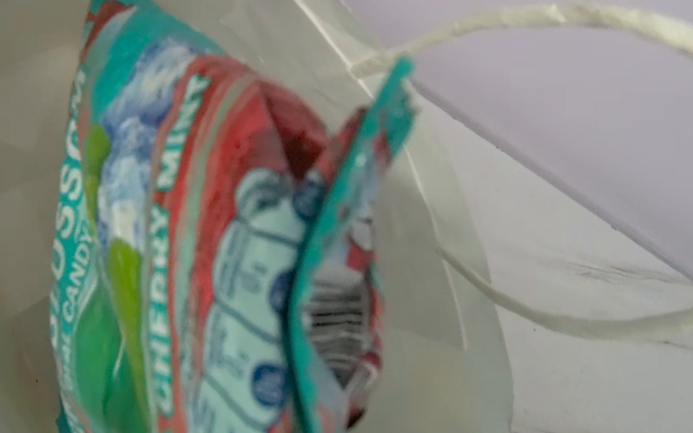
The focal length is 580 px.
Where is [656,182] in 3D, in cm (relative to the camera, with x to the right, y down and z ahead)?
(27.0, -3.2, 60.5)

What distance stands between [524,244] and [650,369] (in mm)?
127

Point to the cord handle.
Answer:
[571,15]

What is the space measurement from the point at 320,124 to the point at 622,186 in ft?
1.979

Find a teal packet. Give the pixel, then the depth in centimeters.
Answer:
(191,258), 7.3 centimeters

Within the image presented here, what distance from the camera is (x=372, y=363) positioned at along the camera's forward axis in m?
0.076

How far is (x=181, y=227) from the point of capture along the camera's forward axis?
7.5 centimetres

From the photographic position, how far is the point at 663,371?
544mm

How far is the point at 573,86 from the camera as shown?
588mm

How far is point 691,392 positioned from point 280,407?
558mm

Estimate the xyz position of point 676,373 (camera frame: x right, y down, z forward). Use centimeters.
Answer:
(25.4, 11.5, 54.8)

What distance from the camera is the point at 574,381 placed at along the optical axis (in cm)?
51.0

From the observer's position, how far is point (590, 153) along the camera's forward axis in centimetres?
61.8

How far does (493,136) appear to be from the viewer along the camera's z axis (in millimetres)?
659

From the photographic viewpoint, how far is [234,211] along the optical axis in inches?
2.76
